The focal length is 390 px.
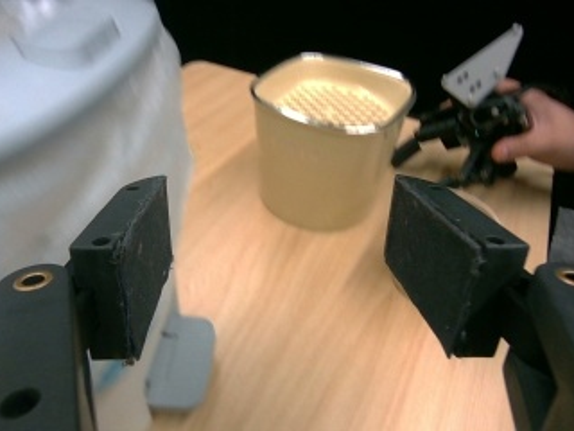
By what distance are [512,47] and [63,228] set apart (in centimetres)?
43.7

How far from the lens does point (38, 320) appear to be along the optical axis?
58 mm

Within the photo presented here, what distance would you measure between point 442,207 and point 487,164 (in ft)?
1.276

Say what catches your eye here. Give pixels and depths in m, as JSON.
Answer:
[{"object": "perforated insert", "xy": [334, 103], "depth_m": 0.412}]

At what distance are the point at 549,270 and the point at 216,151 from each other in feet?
1.553

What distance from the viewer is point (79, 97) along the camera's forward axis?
102 mm

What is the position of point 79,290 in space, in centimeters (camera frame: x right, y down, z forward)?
(-4.0, 1.4, 7.2)

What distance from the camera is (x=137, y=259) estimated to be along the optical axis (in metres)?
0.081

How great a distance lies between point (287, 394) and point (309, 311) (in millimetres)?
75

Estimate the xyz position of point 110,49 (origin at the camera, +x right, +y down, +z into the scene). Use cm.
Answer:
(-5.9, -5.5, 12.4)

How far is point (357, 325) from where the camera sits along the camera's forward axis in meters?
0.340

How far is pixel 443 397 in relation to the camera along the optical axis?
11.88 inches

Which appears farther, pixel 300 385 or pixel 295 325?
pixel 295 325

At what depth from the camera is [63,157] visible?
3.95 inches

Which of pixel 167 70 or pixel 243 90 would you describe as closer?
pixel 167 70

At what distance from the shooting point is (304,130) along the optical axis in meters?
0.337

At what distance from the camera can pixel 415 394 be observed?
0.302 m

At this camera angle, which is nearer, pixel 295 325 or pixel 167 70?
pixel 167 70
